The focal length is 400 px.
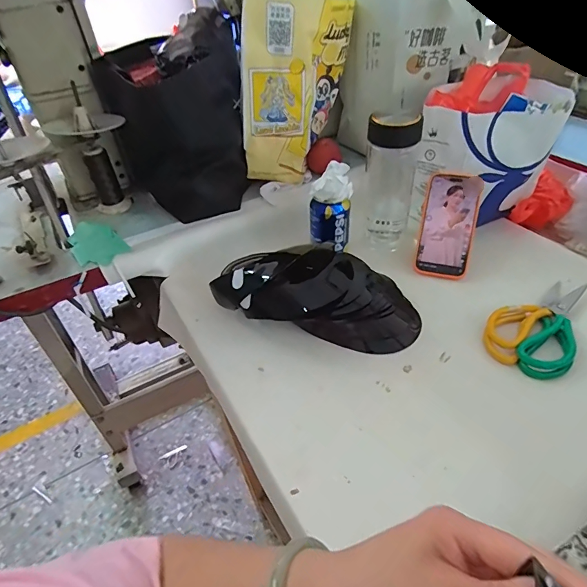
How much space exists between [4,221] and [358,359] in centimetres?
69.8

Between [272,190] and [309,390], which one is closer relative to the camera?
[309,390]

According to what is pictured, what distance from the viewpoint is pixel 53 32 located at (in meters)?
0.629

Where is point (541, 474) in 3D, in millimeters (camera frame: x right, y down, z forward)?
(254, 185, 413)

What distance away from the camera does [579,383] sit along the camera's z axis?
0.492 m

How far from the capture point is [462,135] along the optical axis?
0.621 metres

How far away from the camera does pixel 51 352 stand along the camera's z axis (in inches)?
33.09

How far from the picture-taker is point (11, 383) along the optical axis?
142.3cm

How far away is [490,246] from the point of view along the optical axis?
679 mm

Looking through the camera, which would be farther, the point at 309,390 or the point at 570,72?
the point at 570,72

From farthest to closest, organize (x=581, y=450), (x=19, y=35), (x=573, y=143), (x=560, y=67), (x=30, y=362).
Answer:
(x=30, y=362), (x=573, y=143), (x=560, y=67), (x=19, y=35), (x=581, y=450)

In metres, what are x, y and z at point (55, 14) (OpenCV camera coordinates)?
(-0.377, -0.441, 0.629)

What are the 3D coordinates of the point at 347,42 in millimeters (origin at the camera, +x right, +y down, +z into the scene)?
(95, -438, 695)

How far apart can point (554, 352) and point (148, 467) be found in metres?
1.080

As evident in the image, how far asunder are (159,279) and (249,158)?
0.278 metres

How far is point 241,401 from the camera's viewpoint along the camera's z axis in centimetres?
49.7

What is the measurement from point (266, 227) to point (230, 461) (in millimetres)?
782

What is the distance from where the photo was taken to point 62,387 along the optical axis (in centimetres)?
140.6

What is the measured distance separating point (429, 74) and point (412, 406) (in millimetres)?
596

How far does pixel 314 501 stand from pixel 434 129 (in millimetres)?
561

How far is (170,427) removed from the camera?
1258 mm

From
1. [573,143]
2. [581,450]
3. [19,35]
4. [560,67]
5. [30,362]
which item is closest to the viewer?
[581,450]

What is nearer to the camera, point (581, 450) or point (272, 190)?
point (581, 450)
